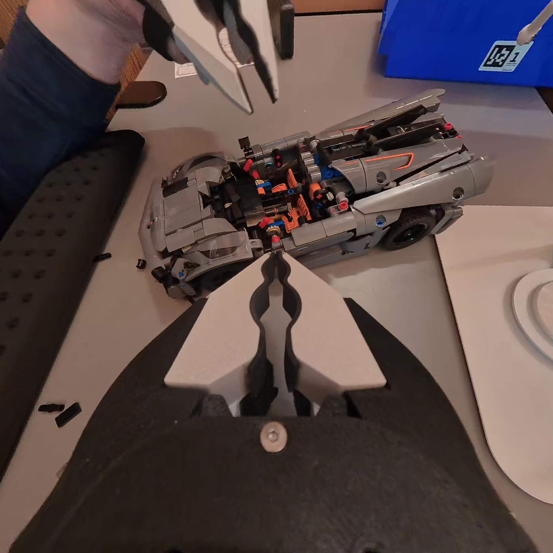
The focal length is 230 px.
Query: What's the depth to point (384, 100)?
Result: 31.7 cm.
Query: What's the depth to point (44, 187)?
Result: 25.2 cm.
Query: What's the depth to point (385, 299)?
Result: 19.9 cm.
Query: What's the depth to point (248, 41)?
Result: 17.1 cm.
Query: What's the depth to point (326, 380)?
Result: 6.5 cm.
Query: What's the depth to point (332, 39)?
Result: 39.4 cm.
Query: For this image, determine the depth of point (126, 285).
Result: 21.9 cm.
